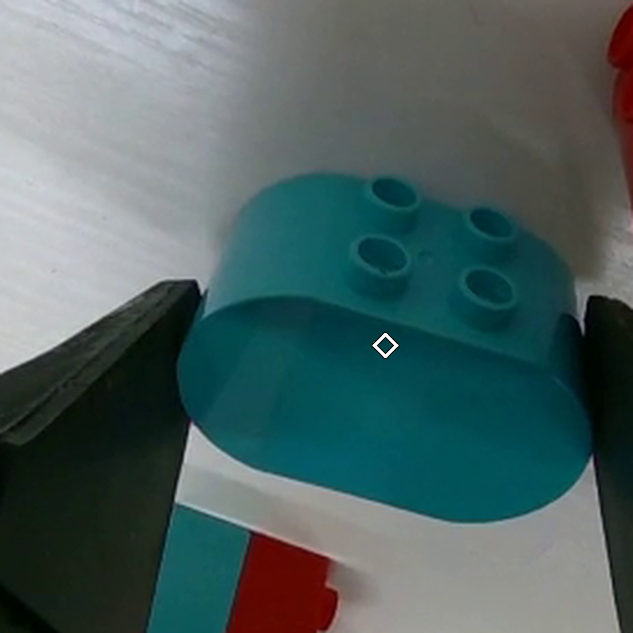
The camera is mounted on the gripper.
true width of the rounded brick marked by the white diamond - 5.5 centimetres
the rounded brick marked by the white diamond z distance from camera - 12.7 centimetres
